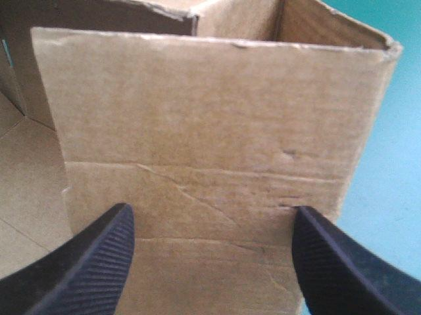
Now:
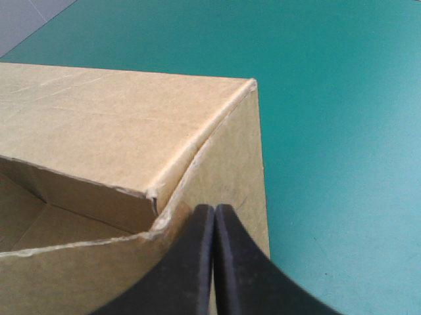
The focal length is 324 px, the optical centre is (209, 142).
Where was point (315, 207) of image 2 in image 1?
hidden
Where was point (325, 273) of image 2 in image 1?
hidden
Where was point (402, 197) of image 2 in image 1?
[398, 162]
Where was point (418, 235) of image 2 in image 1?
[407, 199]
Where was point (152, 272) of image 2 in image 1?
on the gripper
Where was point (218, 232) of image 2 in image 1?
on the gripper
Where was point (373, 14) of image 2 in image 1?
out of view
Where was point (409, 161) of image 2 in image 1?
[411, 129]
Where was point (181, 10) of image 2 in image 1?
out of view
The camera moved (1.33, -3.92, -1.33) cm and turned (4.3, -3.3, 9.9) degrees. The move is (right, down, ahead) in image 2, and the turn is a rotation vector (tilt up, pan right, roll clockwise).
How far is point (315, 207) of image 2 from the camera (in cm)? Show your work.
Match in image 1: hidden, so can't triangulate
Depth by eye ≈ 29.7 cm
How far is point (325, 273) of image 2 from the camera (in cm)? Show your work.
Match in image 1: hidden, so can't triangulate
Depth by eye ≈ 26.3 cm
